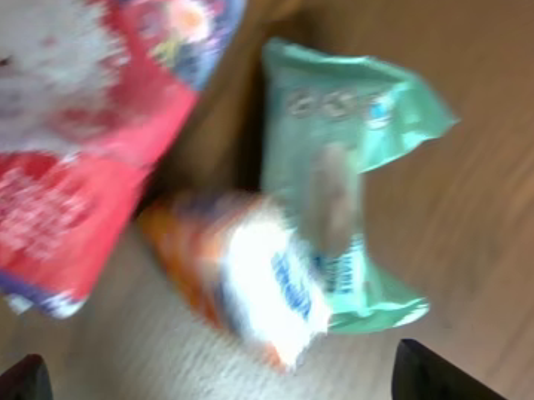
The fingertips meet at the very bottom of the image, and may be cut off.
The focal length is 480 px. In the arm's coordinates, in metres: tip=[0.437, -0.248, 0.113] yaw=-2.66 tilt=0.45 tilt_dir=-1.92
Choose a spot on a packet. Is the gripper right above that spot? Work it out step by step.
Packet: pixel (354, 110)
Going straight down, the gripper lands at: (118, 261)
Offset right in the picture: about 0.077 m
Offset up in the picture: about 0.061 m
Picture right, in the arm's axes = (cos(yaw), sin(yaw)) = (cos(-2.66), sin(-2.66)) = (-0.886, -0.463)
Picture up, in the arm's axes = (-sin(yaw), cos(yaw)) = (0.463, -0.886)
Move = offset right * picture right + offset up * picture up = 0.077 * (-0.886, -0.463) + 0.061 * (0.463, -0.886) = (-0.040, -0.090) m
Goal = tip + move = (0.437, -0.248) + (-0.040, -0.090) = (0.397, -0.338) m
Distance to move = sqrt((-0.040)^2 + (-0.090)^2) = 0.098 m
Lined up (within 0.02 m)? 0.098 >= 0.02, so no
